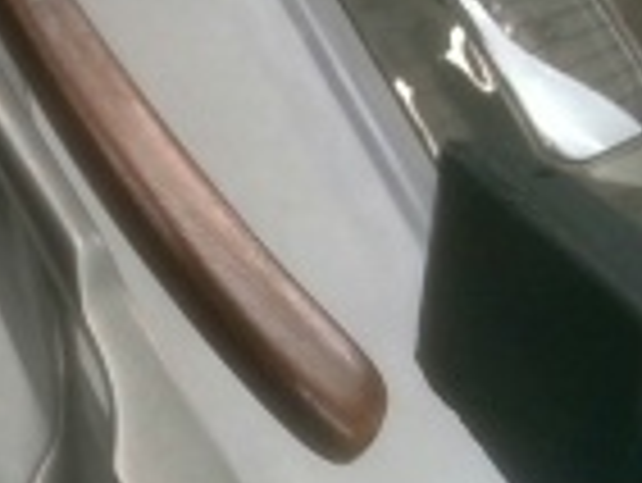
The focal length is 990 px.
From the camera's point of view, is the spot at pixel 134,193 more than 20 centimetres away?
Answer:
No
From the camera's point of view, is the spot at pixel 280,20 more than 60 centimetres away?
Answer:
No
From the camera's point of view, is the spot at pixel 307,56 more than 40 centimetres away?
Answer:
No
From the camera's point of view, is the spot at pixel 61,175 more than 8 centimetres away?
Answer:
Yes
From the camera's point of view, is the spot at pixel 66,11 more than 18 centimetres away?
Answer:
No
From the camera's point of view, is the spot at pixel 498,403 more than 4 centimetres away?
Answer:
Yes
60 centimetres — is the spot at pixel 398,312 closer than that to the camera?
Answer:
Yes
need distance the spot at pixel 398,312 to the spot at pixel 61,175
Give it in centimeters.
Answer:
10.7
